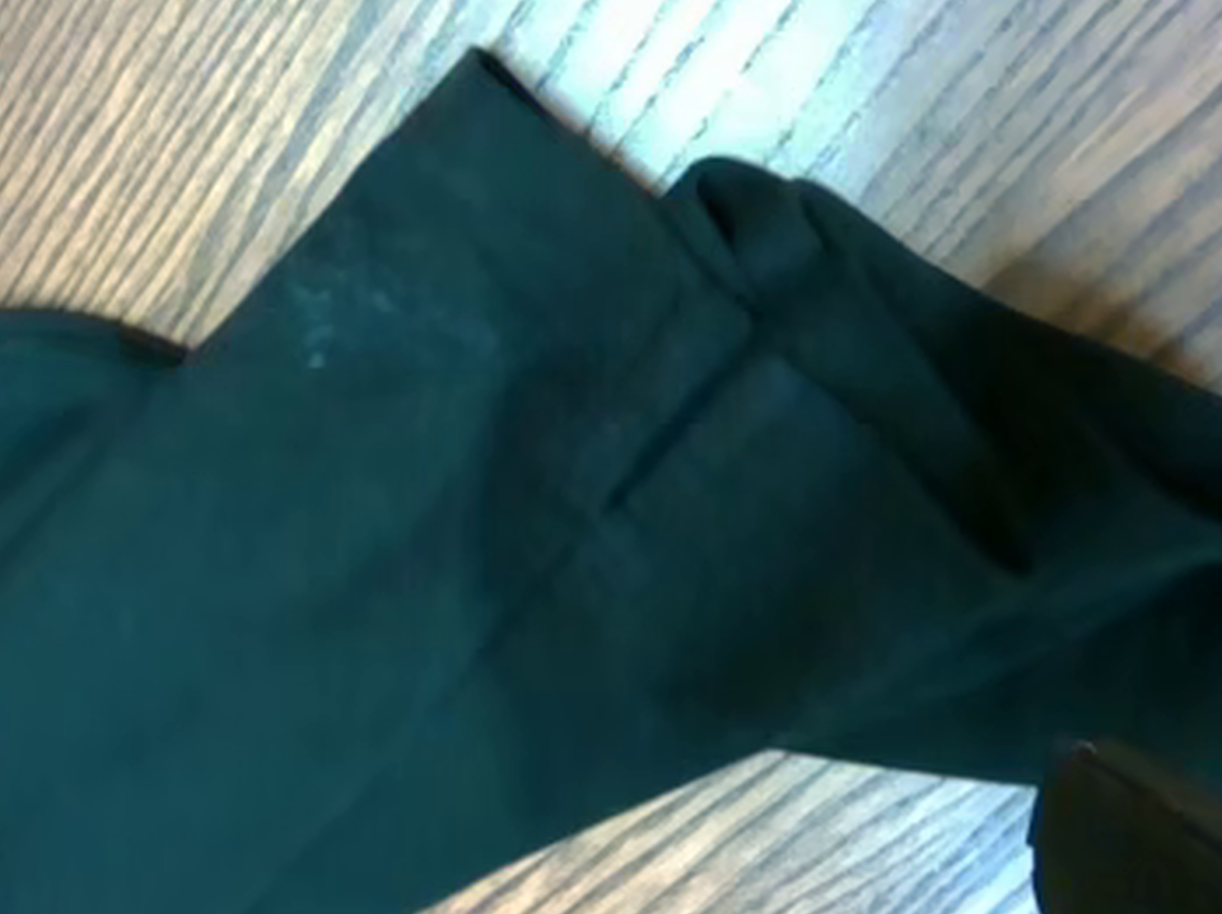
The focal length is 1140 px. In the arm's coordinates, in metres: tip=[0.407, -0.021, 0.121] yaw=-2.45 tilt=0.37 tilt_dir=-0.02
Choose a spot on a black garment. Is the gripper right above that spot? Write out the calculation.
Black garment: at (607, 499)
Going straight down, the gripper lands at: (693, 439)
Error right in the image ≈ -0.016 m
Error up in the image ≈ -0.014 m
Image right, in the arm's axes = (cos(yaw), sin(yaw)) = (cos(-2.45), sin(-2.45)) = (-0.770, -0.638)
Image up, in the arm's axes = (-sin(yaw), cos(yaw)) = (0.638, -0.770)
Move = error right × image right + error up × image up = -0.016 × (-0.770, -0.638) + (-0.014) × (0.638, -0.770) = (0.003, 0.021) m
Goal = tip + move = (0.407, -0.021) + (0.003, 0.021) = (0.410, 0.000) m
Length of the move = √(0.003² + 0.021²) = 0.021 m
Lined up (within 0.02 m)? 0.021 ≥ 0.02, so no
